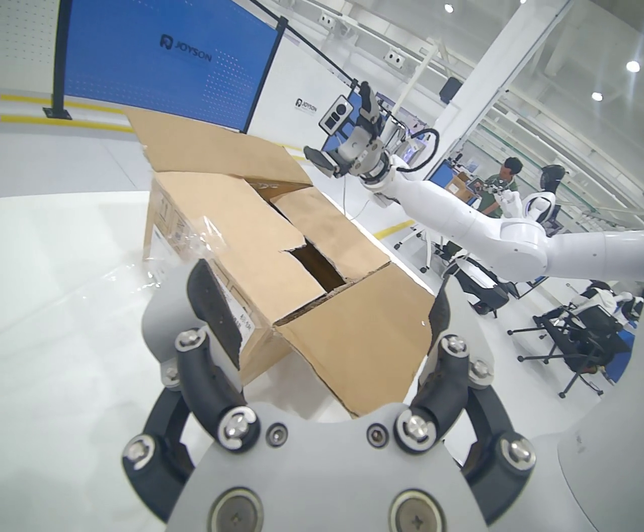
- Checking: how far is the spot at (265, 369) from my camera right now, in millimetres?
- Around 338 millimetres
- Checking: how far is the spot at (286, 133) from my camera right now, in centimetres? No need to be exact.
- Around 289 centimetres
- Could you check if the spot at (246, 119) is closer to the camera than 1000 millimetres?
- No
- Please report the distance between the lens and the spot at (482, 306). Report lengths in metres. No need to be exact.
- Around 2.61 metres
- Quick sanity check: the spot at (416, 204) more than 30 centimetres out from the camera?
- Yes
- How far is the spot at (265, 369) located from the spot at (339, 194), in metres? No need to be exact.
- Around 3.01 metres
